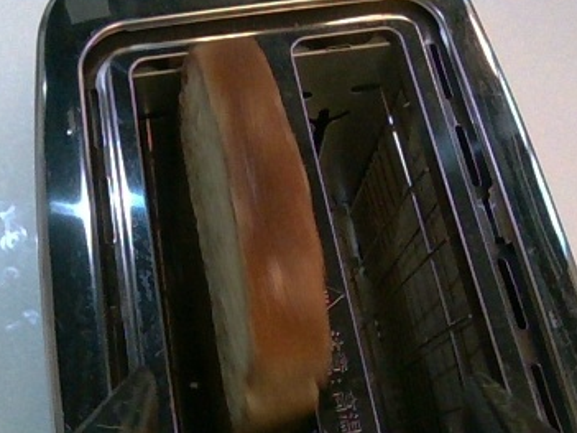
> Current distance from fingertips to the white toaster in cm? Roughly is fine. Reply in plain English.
13 centimeters.
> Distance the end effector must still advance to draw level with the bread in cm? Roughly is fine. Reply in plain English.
Roughly 6 centimeters ahead of the tips.
